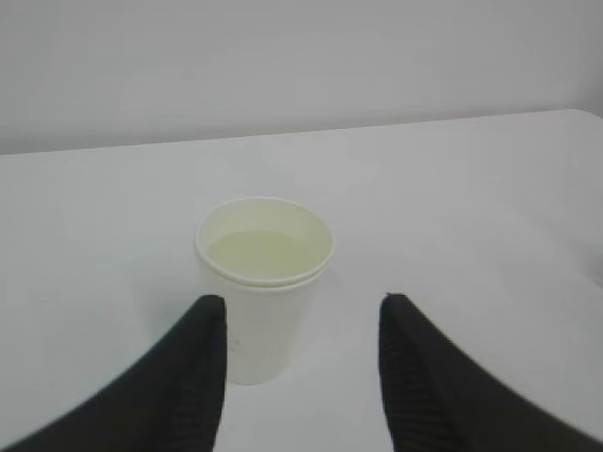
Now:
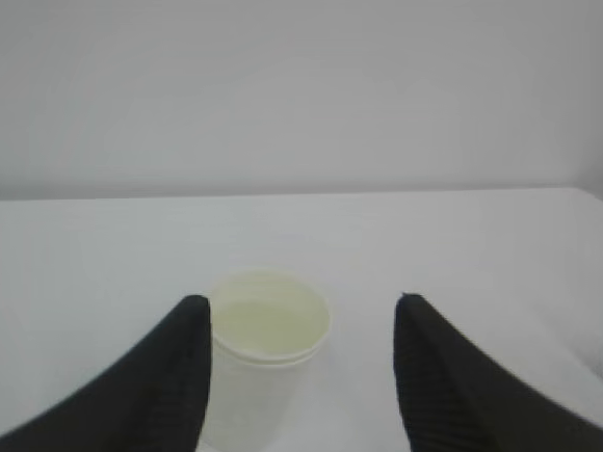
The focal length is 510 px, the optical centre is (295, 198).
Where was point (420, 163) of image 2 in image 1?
[417, 91]
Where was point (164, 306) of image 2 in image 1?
[162, 248]
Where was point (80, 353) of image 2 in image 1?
[78, 299]
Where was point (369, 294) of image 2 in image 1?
[373, 224]
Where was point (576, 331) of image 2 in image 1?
[586, 246]
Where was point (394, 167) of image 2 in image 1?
[390, 97]
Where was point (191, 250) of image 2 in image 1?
[186, 193]
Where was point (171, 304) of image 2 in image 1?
[169, 246]
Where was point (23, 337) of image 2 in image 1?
[17, 287]
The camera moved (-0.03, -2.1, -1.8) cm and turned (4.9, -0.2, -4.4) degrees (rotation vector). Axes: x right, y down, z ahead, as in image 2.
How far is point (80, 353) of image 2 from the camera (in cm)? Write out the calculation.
Match in image 1: (78, 299)
Lens distortion: small
With the camera's turn undone = (78, 299) rotated by (-4.9, 0.2, 4.4) degrees = (67, 328)
Shift in y = 328 − 353 = -25 px
Pixels from centre = 328 − 198 = 130 px
Depth = (focal length × move down − pixels from centre × move ahead) / shift = (510 × (-2.1) − 130 × (-1.8)) / (-25) = (-1071 − (-234)) / (-25) = -837 / (-25) = 33.5 cm
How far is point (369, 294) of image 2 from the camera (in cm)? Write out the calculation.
Match in image 1: (373, 224)
Lens distortion: small
With the camera's turn undone = (373, 224) rotated by (-4.9, 0.2, 4.4) degrees = (372, 274)
Shift in y = 274 − 294 = -20 px
Pixels from centre = 274 − 198 = 76 px
Depth = (focal length × move down − pixels from centre × move ahead) / shift = (510 × (-2.1) − 76 × (-1.8)) / (-20) = (-1071 − (-136.8)) / (-20) = -934.2 / (-20) = 46.7 cm
